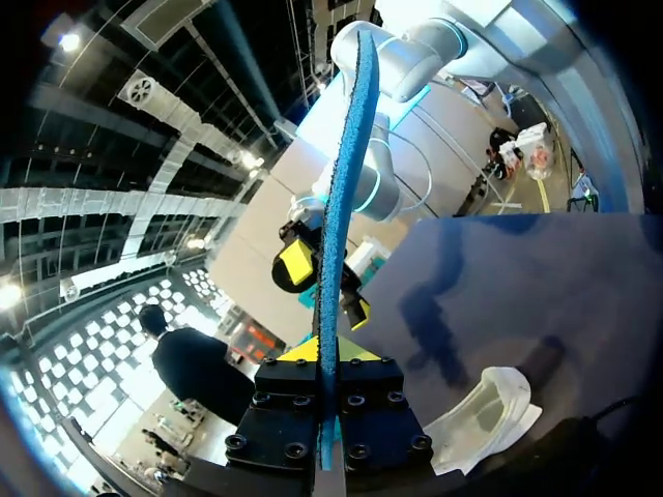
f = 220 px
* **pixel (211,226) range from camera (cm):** 722
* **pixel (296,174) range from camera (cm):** 211
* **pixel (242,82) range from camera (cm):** 407
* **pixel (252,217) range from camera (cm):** 228
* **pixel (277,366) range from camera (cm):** 8
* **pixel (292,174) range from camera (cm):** 211
